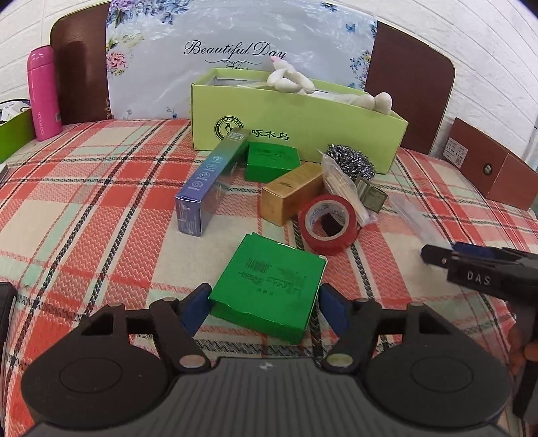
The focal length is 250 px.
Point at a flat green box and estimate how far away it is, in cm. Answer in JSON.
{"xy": [269, 286], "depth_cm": 14.4}
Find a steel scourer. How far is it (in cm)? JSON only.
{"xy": [351, 161], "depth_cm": 27.2}
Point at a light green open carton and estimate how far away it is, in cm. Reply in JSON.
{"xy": [296, 124], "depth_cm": 28.1}
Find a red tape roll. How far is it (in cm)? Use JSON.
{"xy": [328, 224], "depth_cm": 22.1}
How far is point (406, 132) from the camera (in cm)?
44.1
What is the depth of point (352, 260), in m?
0.203
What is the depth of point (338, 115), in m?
0.269
